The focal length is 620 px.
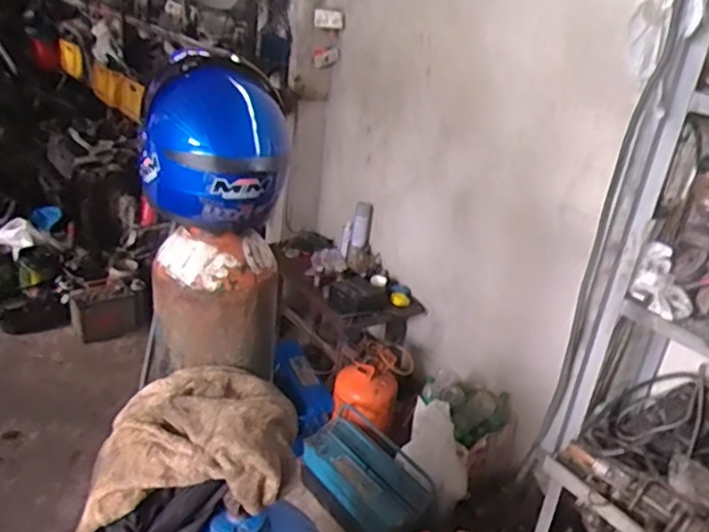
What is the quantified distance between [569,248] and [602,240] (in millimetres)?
591

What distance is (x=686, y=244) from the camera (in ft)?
5.28

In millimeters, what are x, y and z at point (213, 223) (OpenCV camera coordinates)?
(-228, -69, 1012)

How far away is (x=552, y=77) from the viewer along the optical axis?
2003mm

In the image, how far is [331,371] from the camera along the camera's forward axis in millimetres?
2381

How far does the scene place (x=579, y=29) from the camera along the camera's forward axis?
1.90 meters

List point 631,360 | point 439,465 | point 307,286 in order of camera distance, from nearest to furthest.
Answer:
point 631,360, point 439,465, point 307,286

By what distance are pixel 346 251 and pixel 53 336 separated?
4.326 ft

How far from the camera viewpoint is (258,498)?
36.88 inches

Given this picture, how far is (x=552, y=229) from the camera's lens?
2100 mm

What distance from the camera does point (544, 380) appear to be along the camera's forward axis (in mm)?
2216

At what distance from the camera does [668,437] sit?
1531mm

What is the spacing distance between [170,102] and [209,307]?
0.35 m

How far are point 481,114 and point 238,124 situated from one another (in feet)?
4.54

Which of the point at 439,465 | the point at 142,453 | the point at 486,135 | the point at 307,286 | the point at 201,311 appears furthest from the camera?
the point at 307,286

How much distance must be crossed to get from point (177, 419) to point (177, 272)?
0.782 ft

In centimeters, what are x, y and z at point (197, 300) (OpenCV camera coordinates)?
(-25.7, 5.6, 102.1)

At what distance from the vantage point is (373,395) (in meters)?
2.23

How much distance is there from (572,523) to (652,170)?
1.09 meters

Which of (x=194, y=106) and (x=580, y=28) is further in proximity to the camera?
(x=580, y=28)

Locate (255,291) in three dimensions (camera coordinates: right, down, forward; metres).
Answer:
(-0.167, 0.043, 1.056)

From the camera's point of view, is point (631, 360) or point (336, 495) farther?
point (336, 495)

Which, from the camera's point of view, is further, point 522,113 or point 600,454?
point 522,113
